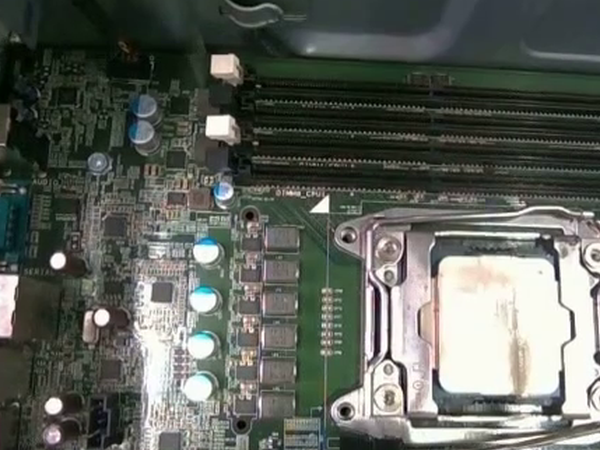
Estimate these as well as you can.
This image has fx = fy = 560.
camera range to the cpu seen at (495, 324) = 17.1 centimetres
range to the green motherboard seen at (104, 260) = 18.3 centimetres
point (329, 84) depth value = 19.3 centimetres
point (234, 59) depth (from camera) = 17.7 centimetres
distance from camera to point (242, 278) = 18.1 centimetres
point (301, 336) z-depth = 17.8 centimetres
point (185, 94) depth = 19.5 centimetres
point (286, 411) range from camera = 16.7 centimetres
